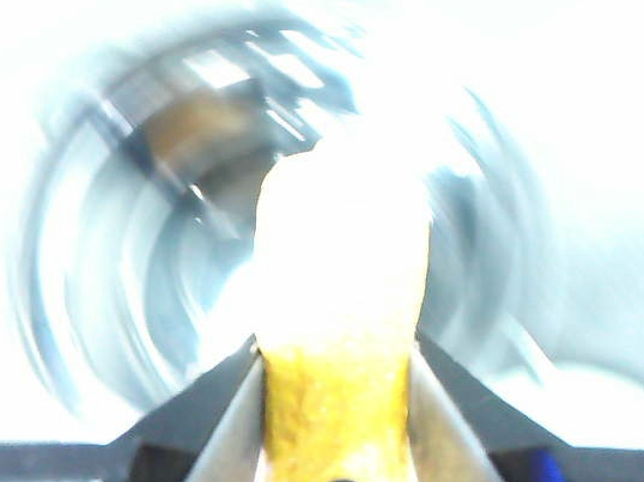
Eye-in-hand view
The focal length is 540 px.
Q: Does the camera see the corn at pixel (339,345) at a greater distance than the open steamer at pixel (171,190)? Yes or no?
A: no
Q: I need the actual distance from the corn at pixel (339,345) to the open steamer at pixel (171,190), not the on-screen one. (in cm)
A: 25.3 centimeters
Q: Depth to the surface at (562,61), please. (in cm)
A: 39.3 centimeters
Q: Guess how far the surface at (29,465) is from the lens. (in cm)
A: 5.6 centimeters
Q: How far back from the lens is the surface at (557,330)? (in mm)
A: 353 millimeters
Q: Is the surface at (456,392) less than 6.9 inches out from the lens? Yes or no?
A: yes
